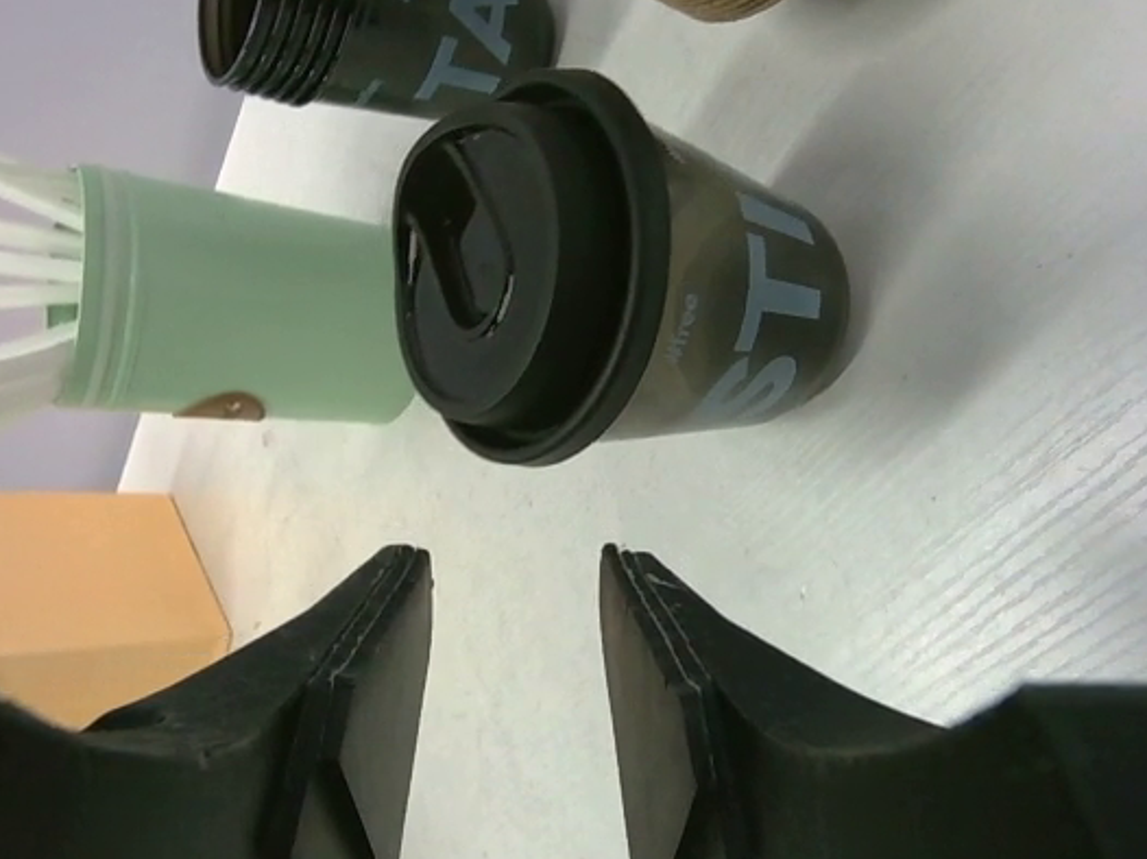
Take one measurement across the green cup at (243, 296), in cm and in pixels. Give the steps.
Actual size ≈ 9.8 cm
Opposite edges: (233, 416), (252, 201)
Apparent size = √((252 − 233)² + (416 − 201)²) = 216 px
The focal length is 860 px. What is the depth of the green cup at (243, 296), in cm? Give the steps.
Depth = focal length × actual size ÷ apparent size = 860 × 9.8 ÷ 216 = 39.0 cm
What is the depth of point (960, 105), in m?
0.21
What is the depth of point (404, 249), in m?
0.22
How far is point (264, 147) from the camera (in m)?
0.63
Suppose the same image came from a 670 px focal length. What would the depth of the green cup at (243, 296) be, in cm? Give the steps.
Depth = focal length × actual size ÷ apparent size = 670 × 9.8 ÷ 216 = 30.4 cm
